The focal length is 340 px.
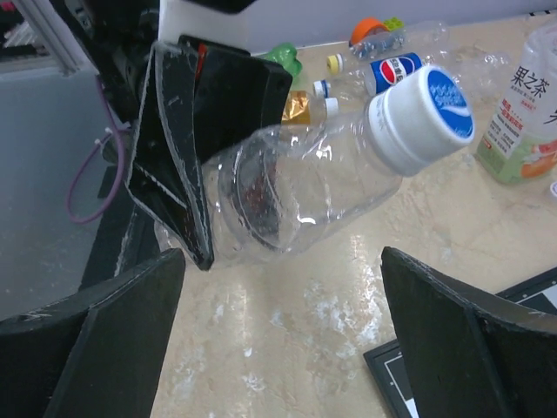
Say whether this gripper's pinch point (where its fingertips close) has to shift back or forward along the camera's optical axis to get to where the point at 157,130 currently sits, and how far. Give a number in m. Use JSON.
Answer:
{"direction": "forward", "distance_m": 0.054}

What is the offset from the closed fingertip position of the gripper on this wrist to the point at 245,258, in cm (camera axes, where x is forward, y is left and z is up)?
(3.8, 2.0, -0.6)

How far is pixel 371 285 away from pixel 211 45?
0.982 feet

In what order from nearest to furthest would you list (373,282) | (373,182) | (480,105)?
(373,182), (373,282), (480,105)

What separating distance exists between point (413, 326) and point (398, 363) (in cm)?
24.6

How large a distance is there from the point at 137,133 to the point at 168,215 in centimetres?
5.2

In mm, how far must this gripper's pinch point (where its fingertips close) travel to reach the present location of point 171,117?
99

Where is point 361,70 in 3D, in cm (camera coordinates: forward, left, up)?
(56.1, -12.5, 23.6)

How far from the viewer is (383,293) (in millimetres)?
387

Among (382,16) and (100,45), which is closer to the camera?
(100,45)

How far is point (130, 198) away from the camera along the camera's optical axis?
506 millimetres

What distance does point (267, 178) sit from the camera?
0.471ft

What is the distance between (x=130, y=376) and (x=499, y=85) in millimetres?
609

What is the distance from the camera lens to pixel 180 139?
7.48 inches

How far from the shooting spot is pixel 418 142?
0.109m

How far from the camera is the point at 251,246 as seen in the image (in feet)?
0.569

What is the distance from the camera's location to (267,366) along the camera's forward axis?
35.9cm

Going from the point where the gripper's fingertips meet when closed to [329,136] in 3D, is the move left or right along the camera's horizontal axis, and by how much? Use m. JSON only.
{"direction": "right", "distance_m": 0.018}

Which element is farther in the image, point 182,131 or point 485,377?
point 182,131

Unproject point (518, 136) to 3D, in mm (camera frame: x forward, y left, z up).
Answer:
(391, -269, 90)

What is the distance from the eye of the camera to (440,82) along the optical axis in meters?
0.109

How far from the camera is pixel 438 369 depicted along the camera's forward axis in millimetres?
95

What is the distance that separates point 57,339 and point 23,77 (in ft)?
3.032

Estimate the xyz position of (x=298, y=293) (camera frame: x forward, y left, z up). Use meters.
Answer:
(0.400, -0.015, -0.092)

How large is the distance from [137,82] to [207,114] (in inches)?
2.47

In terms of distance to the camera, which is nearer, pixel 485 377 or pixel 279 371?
pixel 485 377

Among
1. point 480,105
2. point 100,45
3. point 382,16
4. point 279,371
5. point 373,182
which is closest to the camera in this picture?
point 373,182
